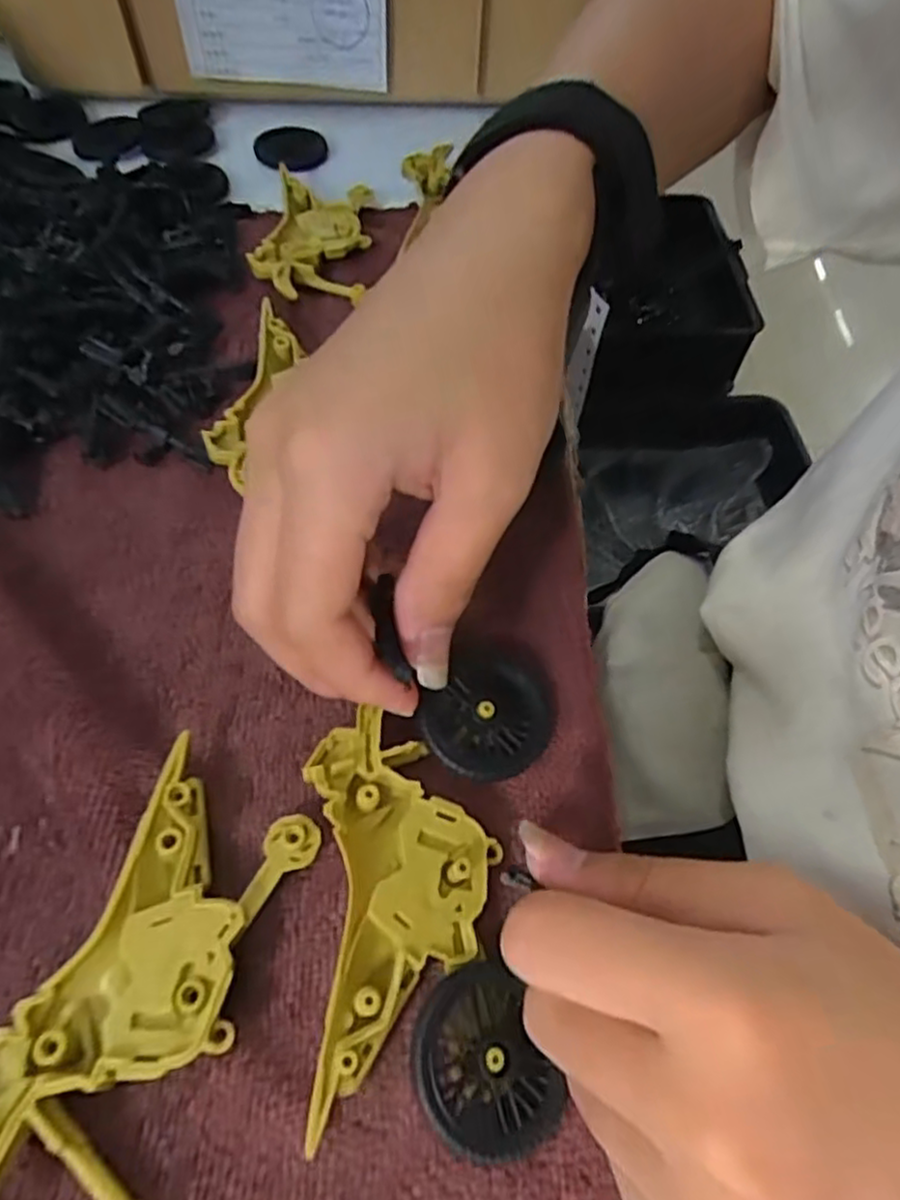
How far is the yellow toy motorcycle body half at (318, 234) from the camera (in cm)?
33.5
